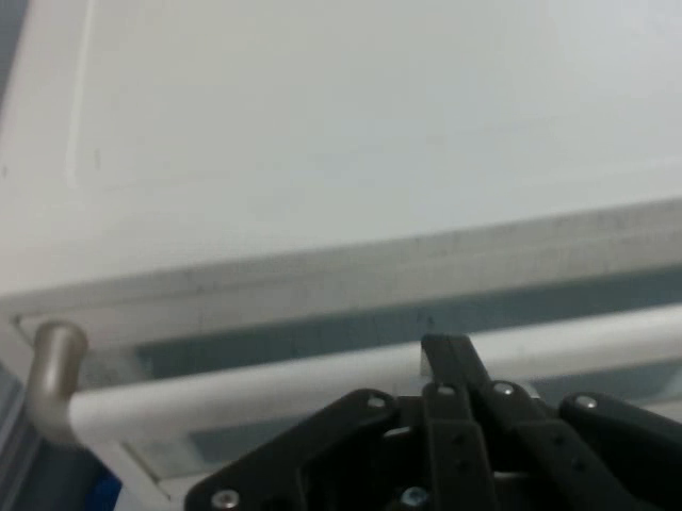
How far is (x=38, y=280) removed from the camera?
26.7 cm

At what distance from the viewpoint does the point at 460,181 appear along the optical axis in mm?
284

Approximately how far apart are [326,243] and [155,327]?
8.8cm

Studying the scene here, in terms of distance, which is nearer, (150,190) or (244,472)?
(244,472)

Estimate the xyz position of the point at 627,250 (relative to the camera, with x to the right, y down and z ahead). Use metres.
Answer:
(0.127, -0.002, 0.290)

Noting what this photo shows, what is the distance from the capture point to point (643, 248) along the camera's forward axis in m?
0.290

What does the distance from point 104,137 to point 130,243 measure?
0.069 metres

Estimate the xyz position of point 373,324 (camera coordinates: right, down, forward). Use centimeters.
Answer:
(1.5, 3.3, 30.6)

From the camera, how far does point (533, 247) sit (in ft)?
0.926

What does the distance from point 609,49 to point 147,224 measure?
0.241m

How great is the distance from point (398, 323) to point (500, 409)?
0.586 ft

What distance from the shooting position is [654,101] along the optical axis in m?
0.304

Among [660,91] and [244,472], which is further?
[660,91]

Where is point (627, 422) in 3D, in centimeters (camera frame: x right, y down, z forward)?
(5.6, 3.3, 12.8)

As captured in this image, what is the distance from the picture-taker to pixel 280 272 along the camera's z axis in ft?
0.905

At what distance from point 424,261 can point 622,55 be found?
151 mm

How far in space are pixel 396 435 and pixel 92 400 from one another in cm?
16.2

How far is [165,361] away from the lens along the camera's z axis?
0.308 m

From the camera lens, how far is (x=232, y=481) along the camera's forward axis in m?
0.105

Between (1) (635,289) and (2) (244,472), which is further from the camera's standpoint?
(1) (635,289)

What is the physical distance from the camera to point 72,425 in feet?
0.809
